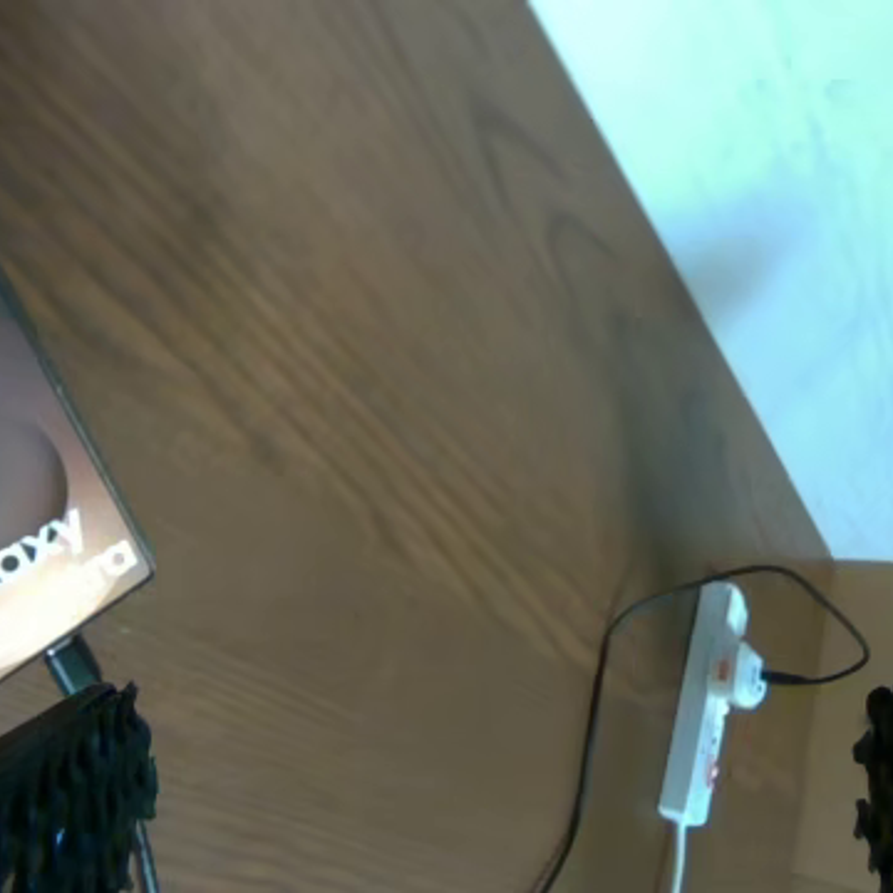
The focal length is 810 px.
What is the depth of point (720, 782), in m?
0.779
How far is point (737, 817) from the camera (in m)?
0.818
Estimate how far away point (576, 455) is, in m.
0.556
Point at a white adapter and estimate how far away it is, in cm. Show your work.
Pixel: (720, 685)
Endpoints: (696, 825), (741, 596)
Span in the image = sqrt((741 - 696)**2 + (825 - 596)**2) = 233 px
True span ~ 19.8 cm
Distance from the camera = focal length * true span / span in the image = 810 * 19.8 / 233 = 68.8 cm
